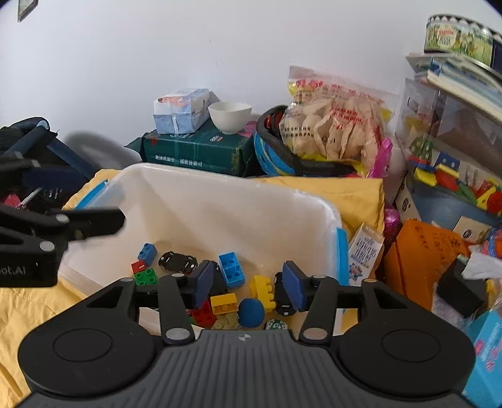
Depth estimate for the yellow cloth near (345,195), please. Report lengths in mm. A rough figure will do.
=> 353
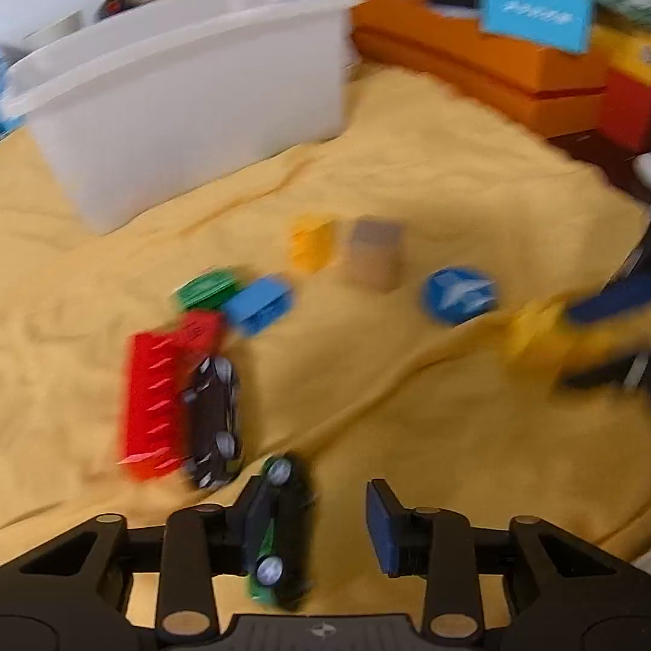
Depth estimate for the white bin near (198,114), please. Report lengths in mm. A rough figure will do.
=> 272
